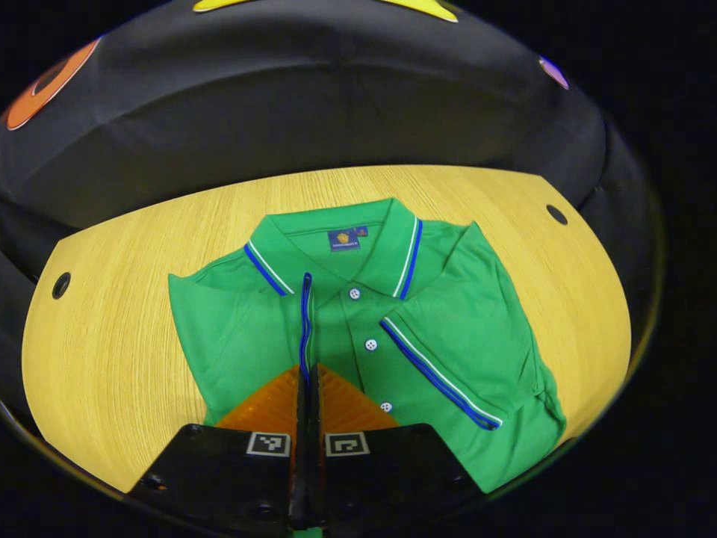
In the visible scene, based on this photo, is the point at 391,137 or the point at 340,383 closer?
the point at 340,383

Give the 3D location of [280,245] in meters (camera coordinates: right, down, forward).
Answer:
(-0.071, -0.025, 0.209)

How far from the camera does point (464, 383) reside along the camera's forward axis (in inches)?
6.02

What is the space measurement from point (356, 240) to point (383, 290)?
0.205 feet

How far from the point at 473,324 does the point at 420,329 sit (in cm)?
5.1

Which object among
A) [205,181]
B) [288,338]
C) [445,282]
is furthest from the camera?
[205,181]

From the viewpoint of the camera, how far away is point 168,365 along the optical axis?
135mm

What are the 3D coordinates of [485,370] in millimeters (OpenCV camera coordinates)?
(109, 91, 159)

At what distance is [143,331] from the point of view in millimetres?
147

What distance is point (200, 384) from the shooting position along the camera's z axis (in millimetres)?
133

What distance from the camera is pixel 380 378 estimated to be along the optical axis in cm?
15.4

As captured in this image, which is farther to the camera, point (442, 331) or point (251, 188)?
point (251, 188)

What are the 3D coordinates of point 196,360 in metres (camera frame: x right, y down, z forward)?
(-0.124, 0.083, 0.143)

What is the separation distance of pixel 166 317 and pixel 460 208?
1.148ft

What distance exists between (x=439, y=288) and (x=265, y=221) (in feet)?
0.592

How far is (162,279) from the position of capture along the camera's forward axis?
0.182 m

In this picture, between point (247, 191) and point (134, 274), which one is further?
point (247, 191)

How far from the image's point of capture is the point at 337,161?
300 mm

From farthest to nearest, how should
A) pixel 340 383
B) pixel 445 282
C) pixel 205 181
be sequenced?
pixel 205 181
pixel 445 282
pixel 340 383

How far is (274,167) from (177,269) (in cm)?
19.5

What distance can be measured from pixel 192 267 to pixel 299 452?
21.3 cm

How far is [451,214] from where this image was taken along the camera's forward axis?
0.266 metres

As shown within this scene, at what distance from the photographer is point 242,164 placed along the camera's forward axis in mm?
259
